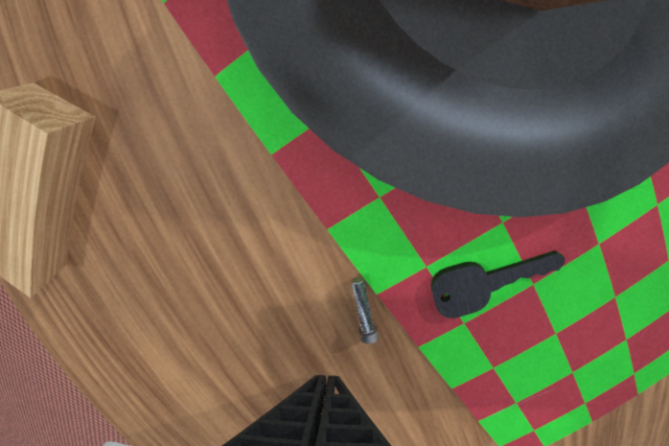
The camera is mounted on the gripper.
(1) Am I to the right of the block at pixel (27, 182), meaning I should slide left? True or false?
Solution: True
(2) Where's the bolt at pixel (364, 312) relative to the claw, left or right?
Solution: Right
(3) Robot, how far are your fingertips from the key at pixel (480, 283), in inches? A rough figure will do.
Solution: 3 inches
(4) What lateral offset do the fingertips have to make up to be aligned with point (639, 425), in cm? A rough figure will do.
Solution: 20 centimetres to the right
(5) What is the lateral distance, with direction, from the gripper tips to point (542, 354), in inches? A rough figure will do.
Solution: 4 inches to the right
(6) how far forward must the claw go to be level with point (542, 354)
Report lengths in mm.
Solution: 8 millimetres
